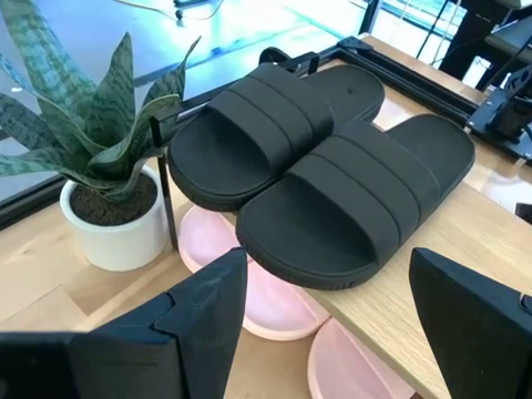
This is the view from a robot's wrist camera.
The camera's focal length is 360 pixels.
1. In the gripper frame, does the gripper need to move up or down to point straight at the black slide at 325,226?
down
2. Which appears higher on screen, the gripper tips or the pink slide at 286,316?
the gripper tips
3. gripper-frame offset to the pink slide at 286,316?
left: 13 mm, down: 183 mm and forward: 214 mm
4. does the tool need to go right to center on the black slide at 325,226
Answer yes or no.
yes
